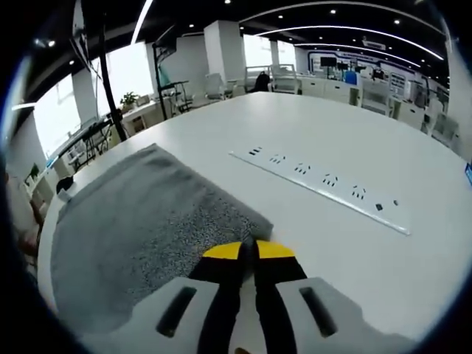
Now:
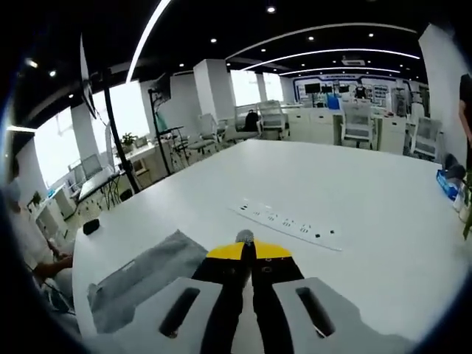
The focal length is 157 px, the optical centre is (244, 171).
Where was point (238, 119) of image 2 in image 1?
[248, 80]
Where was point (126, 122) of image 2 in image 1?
[128, 81]
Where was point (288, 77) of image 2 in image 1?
[304, 48]
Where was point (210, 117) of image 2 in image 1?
[218, 77]
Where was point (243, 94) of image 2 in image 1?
[255, 59]
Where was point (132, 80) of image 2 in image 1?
[137, 41]
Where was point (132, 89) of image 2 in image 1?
[137, 50]
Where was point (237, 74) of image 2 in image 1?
[250, 39]
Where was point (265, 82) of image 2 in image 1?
[278, 50]
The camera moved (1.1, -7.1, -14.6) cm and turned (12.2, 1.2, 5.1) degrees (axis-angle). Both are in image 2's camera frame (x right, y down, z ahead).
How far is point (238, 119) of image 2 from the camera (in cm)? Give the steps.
In image 1: (248, 80)
Lens distortion: too large to triangulate
Depth by eye ≈ 294.6 cm
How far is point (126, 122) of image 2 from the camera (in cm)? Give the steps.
In image 1: (128, 81)
Lens distortion: too large to triangulate
Depth by eye ≈ 338.4 cm
